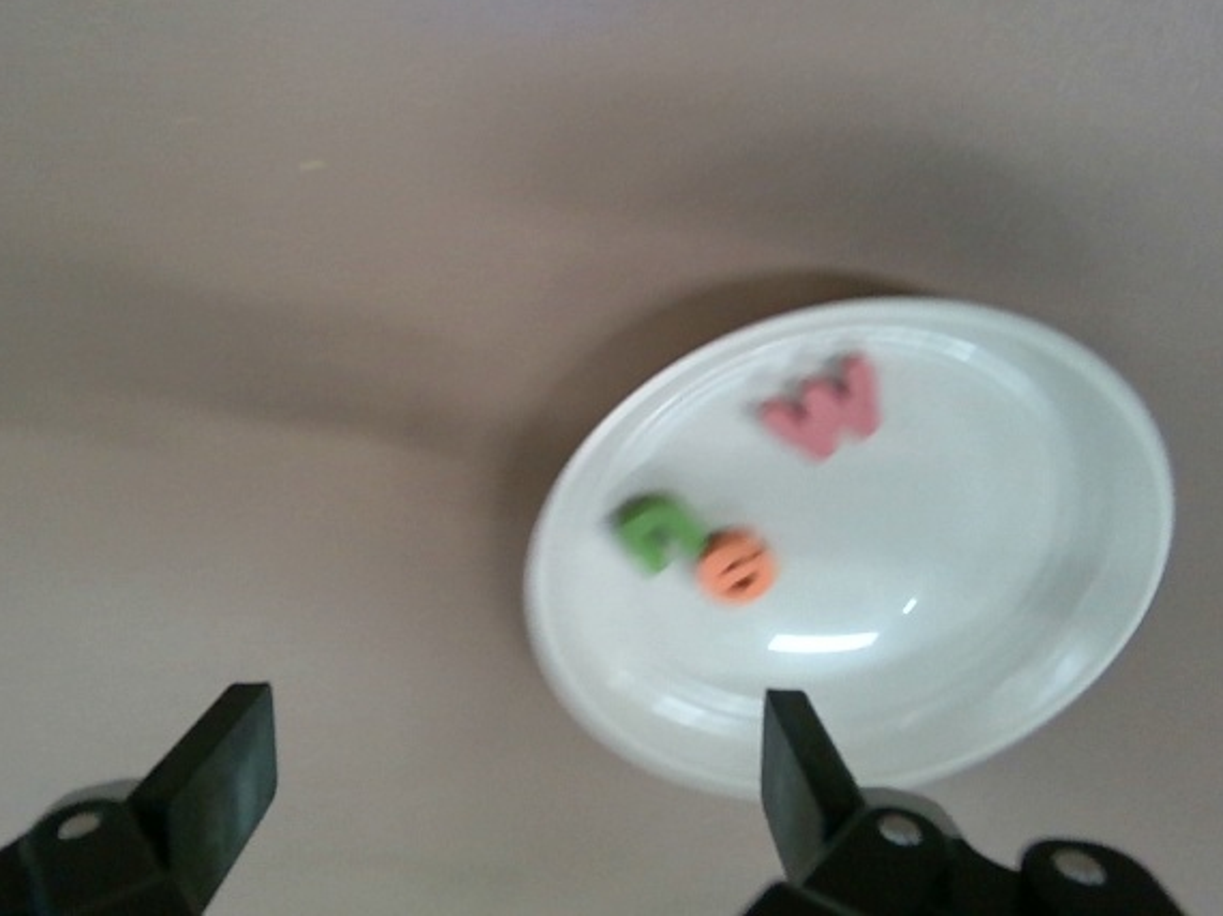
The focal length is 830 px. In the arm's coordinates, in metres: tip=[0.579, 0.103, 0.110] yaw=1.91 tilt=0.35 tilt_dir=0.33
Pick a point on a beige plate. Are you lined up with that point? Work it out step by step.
Beige plate: at (985, 528)
Where the gripper would land: (543, 433)
Gap right in the picture ≈ 0.146 m
Gap up in the picture ≈ -0.034 m
Picture right, in the arm's axes = (cos(yaw), sin(yaw)) = (cos(1.91), sin(1.91)) = (-0.333, 0.943)
Picture up, in the arm's axes = (-sin(yaw), cos(yaw)) = (-0.943, -0.333)
Move = gap right × picture right + gap up × picture up = 0.146 × (-0.333, 0.943) + (-0.034) × (-0.943, -0.333) = (-0.017, 0.149) m
New position = tip + move = (0.579, 0.103) + (-0.017, 0.149) = (0.562, 0.252) m
Length of the move = √((-0.017)² + 0.149²) = 0.150 m
Lined up (within 0.02 m)? 0.150 ≥ 0.02, so no
